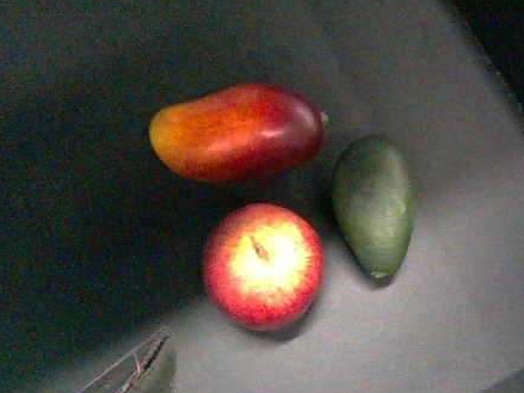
Operator check: the red-orange mango left or right of TCP? Answer: Left.
0.3 meters forward along the gripper axis — would that still leave it short of the red apple? Return a boolean. Answer: False
Hey, is the dark green avocado within 0.1 meters of your fingertips right now? Return a boolean. Answer: False
Is the red apple on the gripper's right or left side? Answer: Left.
Give the along-axis distance from the fingertip plane to the red-orange mango. In m, please. Roughly is fine. Answer: 0.24 meters.
